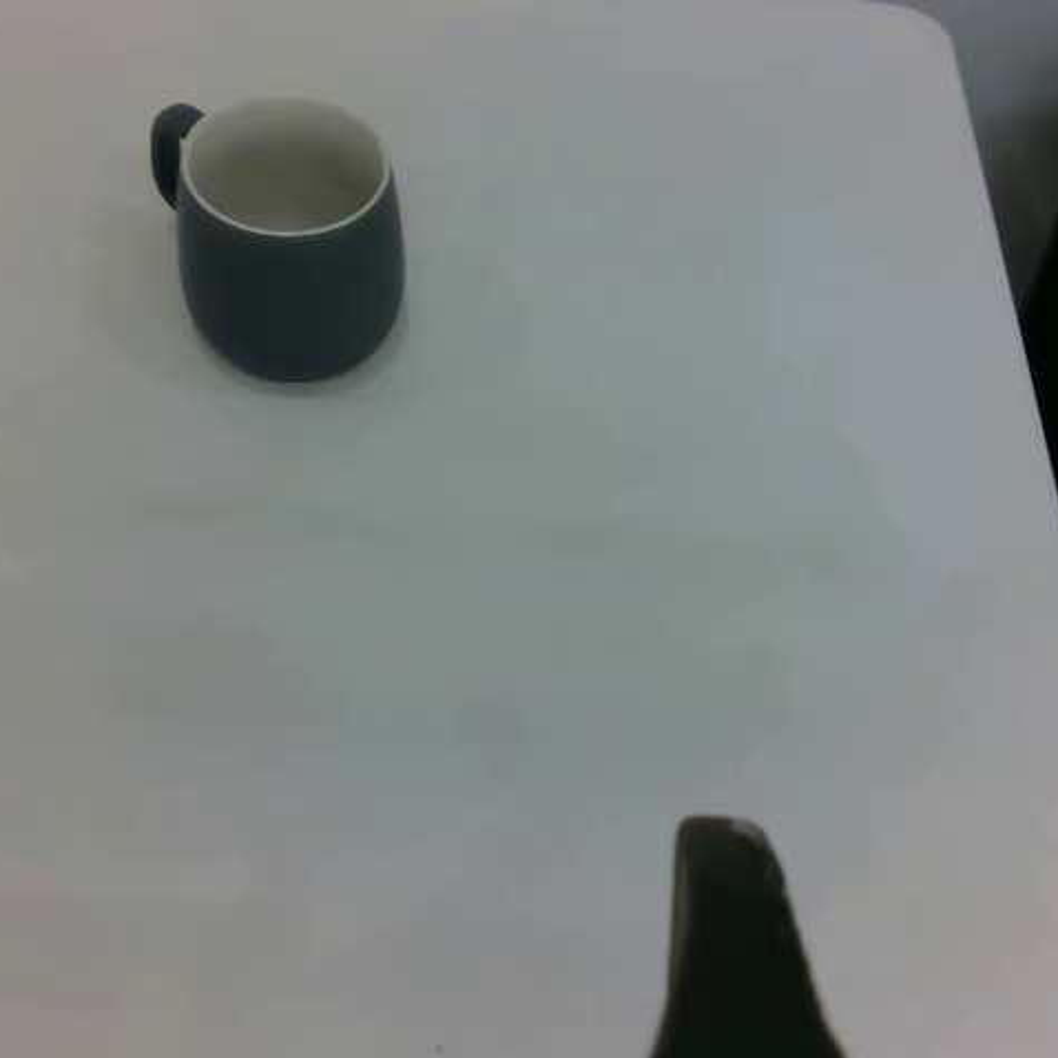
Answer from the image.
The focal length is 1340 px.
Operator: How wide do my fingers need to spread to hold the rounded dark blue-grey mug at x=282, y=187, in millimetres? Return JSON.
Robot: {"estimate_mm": 89}
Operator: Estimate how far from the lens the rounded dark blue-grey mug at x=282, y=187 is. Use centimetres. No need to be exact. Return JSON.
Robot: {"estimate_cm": 58}
